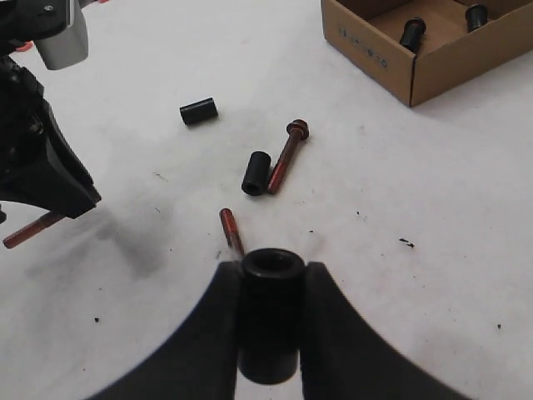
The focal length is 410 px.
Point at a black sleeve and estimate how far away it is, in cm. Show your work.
Location: (271, 313)
Edge pixels: (265, 384), (274, 248)
Size in the image = √((274 - 265)² + (384 - 248)²) = 136 px
Physical size ≈ 3.6 cm
Depth = focal length · physical size / size in the image = 410 · 3.6 / 136 = 10.9 cm
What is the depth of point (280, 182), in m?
0.322
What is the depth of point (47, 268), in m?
0.310
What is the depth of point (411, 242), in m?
0.271
